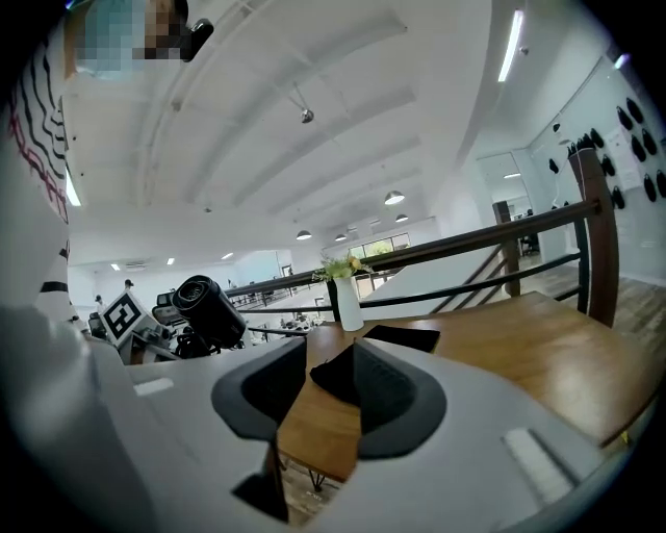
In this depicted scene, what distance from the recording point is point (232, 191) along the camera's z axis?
376.9 centimetres

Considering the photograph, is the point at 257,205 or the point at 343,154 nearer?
the point at 343,154

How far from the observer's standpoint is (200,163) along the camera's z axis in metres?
2.530

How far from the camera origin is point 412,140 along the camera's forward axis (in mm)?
3045

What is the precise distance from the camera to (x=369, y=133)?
293.6 centimetres

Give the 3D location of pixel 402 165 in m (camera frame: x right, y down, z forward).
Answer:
(2.051, -2.811, 3.858)

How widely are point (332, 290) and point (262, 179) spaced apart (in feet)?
13.515

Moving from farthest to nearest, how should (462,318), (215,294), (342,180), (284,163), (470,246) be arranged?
(342,180) → (284,163) → (470,246) → (462,318) → (215,294)

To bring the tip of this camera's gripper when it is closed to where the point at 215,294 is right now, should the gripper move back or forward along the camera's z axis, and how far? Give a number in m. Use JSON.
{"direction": "forward", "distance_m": 0.079}

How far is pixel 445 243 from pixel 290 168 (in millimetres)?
4078

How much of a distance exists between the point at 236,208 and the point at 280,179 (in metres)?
1.605

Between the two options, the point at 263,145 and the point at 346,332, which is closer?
the point at 346,332

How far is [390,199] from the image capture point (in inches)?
149.73

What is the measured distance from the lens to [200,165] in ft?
8.388

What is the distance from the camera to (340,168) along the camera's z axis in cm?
391.4

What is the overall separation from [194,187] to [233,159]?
136.8 centimetres

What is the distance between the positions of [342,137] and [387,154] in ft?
4.474

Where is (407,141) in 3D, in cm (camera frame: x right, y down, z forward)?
(190.3, -302.5, 309.5)

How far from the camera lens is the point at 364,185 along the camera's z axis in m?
4.629

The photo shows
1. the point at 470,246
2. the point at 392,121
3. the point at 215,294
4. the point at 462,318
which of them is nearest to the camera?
the point at 215,294

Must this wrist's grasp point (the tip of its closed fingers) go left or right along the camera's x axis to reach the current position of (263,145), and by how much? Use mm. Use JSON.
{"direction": "left", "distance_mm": 1413}

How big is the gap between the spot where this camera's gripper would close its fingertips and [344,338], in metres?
0.568

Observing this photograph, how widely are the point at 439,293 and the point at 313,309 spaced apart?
783 mm

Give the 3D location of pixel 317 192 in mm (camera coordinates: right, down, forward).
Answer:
(-395, -2231, 4685)

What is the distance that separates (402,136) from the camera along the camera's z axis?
2990 mm

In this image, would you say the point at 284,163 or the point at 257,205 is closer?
the point at 284,163

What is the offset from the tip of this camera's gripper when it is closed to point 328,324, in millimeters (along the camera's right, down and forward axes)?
(-5, 279, 716)
